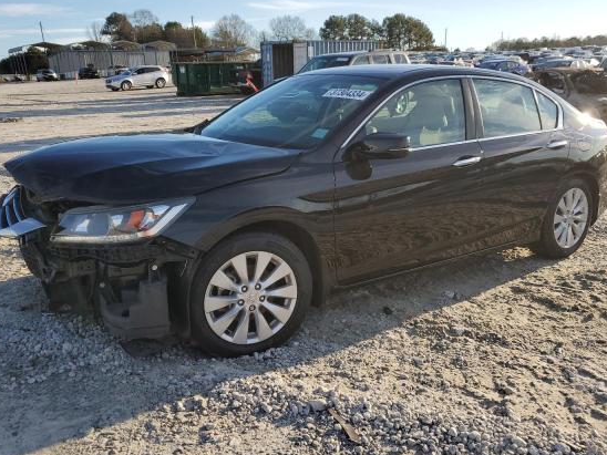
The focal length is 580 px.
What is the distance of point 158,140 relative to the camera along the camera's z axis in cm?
398

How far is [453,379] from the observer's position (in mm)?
3269

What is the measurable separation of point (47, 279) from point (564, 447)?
282cm

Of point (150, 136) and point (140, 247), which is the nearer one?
point (140, 247)

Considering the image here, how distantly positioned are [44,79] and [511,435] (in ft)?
237

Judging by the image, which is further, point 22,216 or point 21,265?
point 21,265

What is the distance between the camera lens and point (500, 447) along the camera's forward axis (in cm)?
269

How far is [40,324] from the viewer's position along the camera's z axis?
148 inches

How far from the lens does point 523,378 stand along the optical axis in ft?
10.8

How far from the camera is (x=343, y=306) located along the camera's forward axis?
4.25 m

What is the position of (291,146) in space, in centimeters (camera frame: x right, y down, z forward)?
(-7, -51, 370)

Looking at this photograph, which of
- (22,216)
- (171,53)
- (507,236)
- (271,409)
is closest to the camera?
(271,409)

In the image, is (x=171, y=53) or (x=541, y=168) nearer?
(x=541, y=168)

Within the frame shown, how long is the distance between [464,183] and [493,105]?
78 cm

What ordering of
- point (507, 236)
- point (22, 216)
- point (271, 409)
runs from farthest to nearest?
point (507, 236) → point (22, 216) → point (271, 409)

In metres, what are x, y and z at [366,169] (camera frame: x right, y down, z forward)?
(0.39, -0.36, 3.67)

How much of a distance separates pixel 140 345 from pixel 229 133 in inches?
64.2

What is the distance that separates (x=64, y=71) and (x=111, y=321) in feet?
269

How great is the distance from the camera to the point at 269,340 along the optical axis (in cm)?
349

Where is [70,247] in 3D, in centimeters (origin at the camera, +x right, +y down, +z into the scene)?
(-123, 10, 310)

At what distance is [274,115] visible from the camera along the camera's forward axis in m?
4.25

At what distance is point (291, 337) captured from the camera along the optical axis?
3.70 m

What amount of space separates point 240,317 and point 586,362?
2.06 metres
